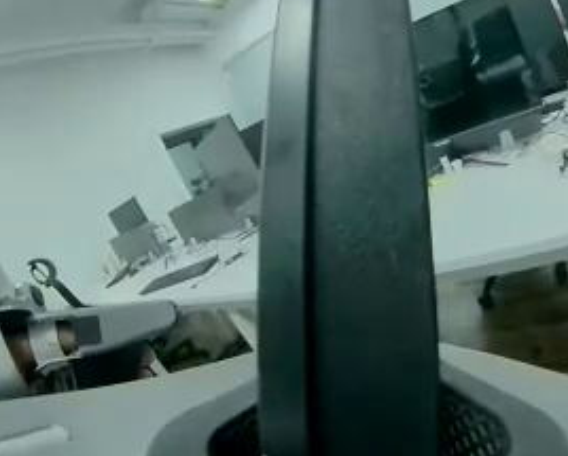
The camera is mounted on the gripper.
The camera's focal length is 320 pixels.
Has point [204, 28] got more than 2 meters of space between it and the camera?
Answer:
Yes
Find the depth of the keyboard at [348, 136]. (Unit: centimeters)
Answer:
Close to 8.2 centimeters.
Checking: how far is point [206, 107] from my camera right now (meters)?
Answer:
About 4.058 meters.
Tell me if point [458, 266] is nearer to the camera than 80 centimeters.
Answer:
Yes
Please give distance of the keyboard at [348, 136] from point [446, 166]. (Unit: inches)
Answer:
I'd say 36.9 inches.
